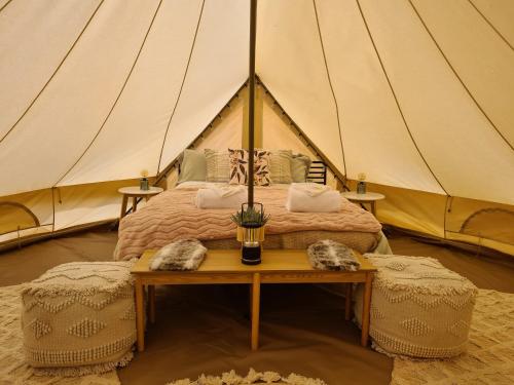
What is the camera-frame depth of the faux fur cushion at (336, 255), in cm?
192.8
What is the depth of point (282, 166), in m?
3.71
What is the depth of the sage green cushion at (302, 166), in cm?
382.6
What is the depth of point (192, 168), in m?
3.75
